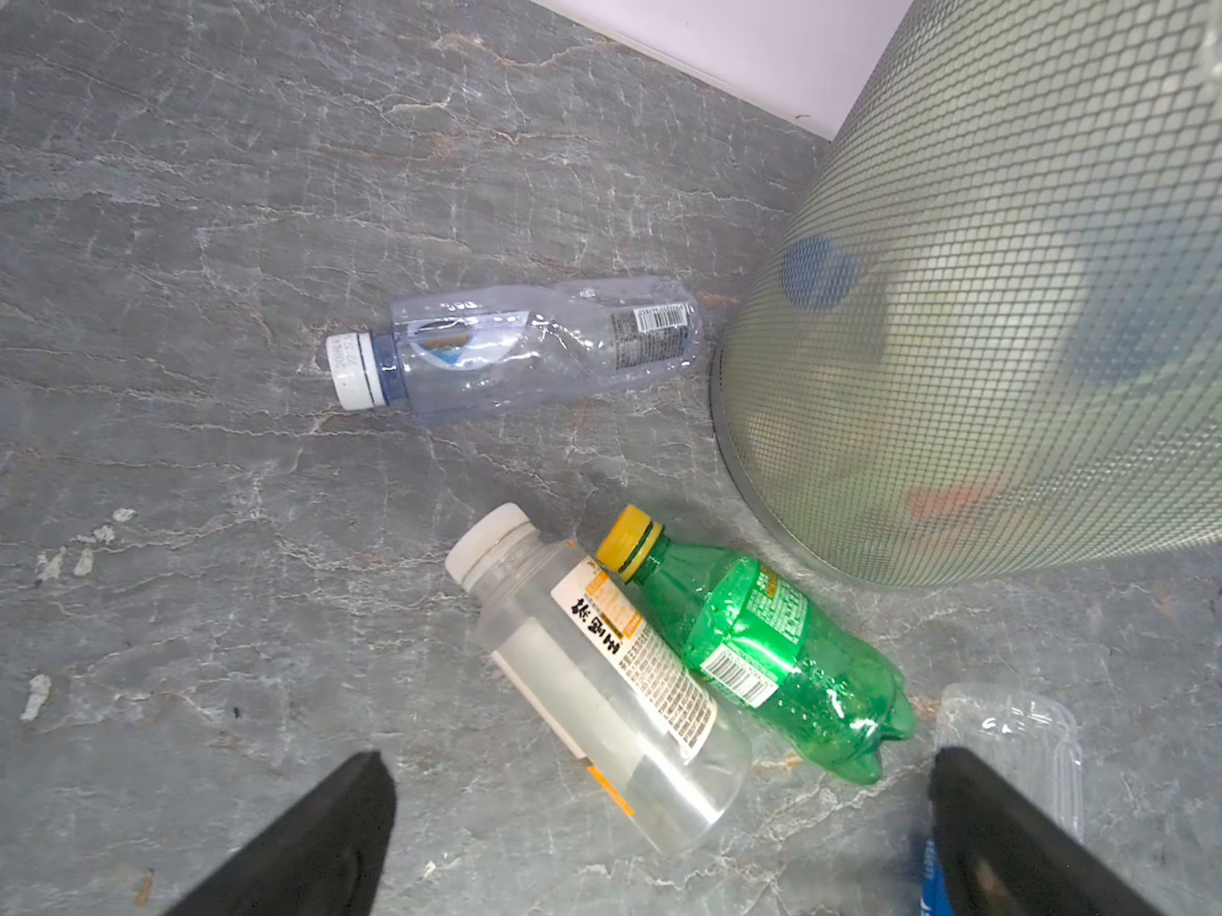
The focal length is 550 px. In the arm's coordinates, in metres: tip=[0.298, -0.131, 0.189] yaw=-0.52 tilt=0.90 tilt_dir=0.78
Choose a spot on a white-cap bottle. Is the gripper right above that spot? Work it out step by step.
White-cap bottle: pixel (615, 693)
Where the gripper would land: (521, 745)
Gap right in the image ~ 0.029 m
Gap up in the image ~ 0.019 m
Image right, in the arm's axes = (cos(yaw), sin(yaw)) = (cos(-0.52), sin(-0.52)) = (0.868, -0.497)
Image up, in the arm's axes = (-sin(yaw), cos(yaw)) = (0.497, 0.868)
Move = gap right * image right + gap up * image up = 0.029 * (0.868, -0.497) + 0.019 * (0.497, 0.868) = (0.035, 0.002) m
New position = tip + move = (0.298, -0.131) + (0.035, 0.002) = (0.333, -0.129) m
Length of the move = sqrt(0.035**2 + 0.002**2) = 0.035 m
Lined up (within 0.02 m)? 0.035 >= 0.02, so no
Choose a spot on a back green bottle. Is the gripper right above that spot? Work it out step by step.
Back green bottle: pixel (739, 619)
Where the gripper would land: (521, 745)
Gap right in the image ~ 0.082 m
Gap up in the image ~ 0.047 m
Image right, in the arm's axes = (cos(yaw), sin(yaw)) = (cos(-0.52), sin(-0.52)) = (0.868, -0.497)
Image up, in the arm's axes = (-sin(yaw), cos(yaw)) = (0.497, 0.868)
Move = gap right * image right + gap up * image up = 0.082 * (0.868, -0.497) + 0.047 * (0.497, 0.868) = (0.095, 0.000) m
New position = tip + move = (0.298, -0.131) + (0.095, 0.000) = (0.393, -0.131) m
Length of the move = sqrt(0.095**2 + 0.000**2) = 0.095 m
Lined up (within 0.02 m)? 0.095 >= 0.02, so no
